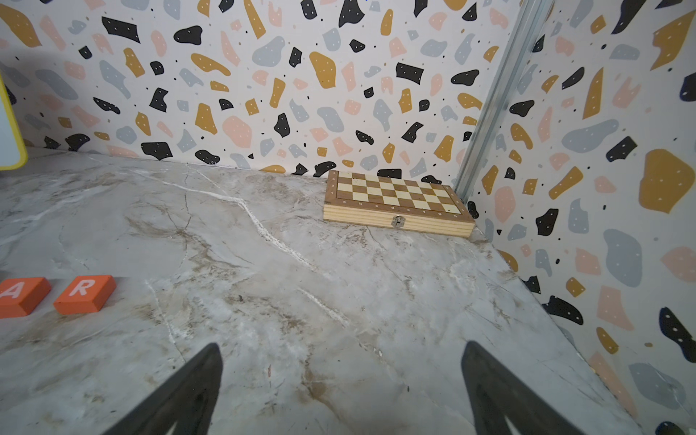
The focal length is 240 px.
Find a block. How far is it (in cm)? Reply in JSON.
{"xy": [88, 292], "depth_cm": 22.2}
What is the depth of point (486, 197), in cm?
50.7
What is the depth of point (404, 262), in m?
0.330
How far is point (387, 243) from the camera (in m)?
0.361
